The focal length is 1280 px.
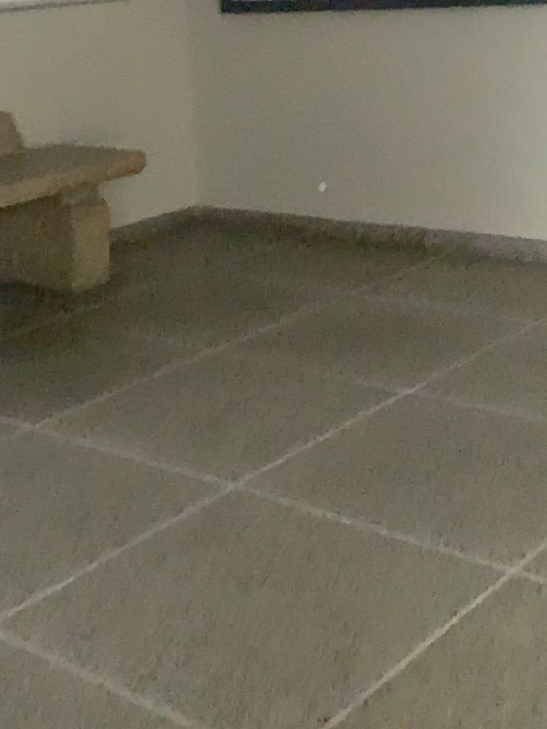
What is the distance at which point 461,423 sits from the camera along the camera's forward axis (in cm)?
312

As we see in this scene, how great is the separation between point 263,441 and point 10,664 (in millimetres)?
1049

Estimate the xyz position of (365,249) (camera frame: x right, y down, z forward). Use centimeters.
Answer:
(34, -43, 477)

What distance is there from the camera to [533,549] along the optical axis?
2460mm

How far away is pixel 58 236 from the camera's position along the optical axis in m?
4.35

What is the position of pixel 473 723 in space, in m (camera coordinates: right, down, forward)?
(0.30, 0.54, 1.96)

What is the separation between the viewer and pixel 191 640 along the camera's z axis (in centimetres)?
225

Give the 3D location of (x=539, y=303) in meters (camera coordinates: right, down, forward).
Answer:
(0.84, -0.19, 4.05)

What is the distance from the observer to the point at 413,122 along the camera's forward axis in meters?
4.65

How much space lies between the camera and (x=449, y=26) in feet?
14.6

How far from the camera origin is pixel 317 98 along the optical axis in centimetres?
488

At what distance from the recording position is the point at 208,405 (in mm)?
3346

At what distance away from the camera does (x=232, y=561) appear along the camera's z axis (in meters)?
2.52
